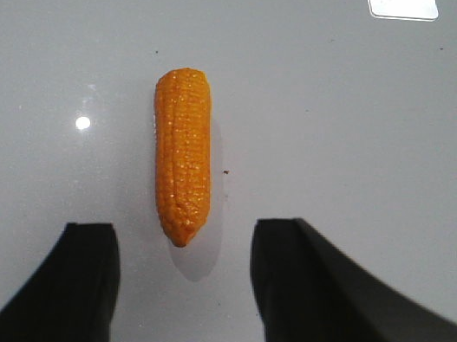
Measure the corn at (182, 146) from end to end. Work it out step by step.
Actual span ≈ 13.3 cm
Edge pixels: (182, 68), (182, 246)
Span in the image = 246 - 68 = 178 px
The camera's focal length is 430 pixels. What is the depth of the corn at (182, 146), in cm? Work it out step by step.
Depth = focal length · actual span / span in the image = 430 · 13.3 / 178 = 32.1 cm
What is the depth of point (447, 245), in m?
0.308
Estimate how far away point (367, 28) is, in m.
0.408
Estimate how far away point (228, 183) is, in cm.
32.8
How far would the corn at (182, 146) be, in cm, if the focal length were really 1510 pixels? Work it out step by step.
Depth = focal length · actual span / span in the image = 1510 · 13.3 / 178 = 112.8 cm
